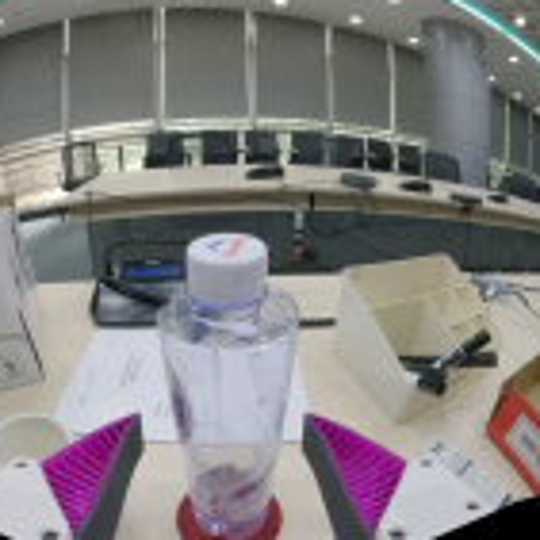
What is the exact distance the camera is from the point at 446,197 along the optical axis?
1.827 meters

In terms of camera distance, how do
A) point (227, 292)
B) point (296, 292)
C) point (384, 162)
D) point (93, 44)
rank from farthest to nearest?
point (384, 162)
point (93, 44)
point (296, 292)
point (227, 292)

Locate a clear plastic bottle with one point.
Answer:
[227,373]

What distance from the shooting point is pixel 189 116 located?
178.97 inches

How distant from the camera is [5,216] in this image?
0.318 metres

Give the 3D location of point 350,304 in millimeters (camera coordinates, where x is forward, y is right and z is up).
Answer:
(399, 99, -40)

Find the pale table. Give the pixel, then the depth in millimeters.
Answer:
[63, 331], 446 millimeters

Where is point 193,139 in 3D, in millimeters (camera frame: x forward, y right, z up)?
(4462, -1044, 1886)

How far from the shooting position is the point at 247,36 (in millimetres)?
4285

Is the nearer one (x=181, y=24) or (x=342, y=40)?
(x=181, y=24)

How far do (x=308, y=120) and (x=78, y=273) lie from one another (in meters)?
4.391

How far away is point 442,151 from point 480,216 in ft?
8.595

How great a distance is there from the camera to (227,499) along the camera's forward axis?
0.167 meters

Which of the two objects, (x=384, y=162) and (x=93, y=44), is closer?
(x=93, y=44)

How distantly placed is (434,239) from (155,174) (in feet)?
6.153

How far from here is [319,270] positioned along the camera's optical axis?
191.8cm

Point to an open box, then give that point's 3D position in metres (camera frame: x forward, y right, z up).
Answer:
(427, 327), at (0.406, 0.211, -0.072)

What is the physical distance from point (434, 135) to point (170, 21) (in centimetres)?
414.1

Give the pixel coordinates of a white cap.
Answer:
(227, 258)

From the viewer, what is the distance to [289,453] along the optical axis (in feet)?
0.969

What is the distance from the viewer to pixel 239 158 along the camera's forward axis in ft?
15.660
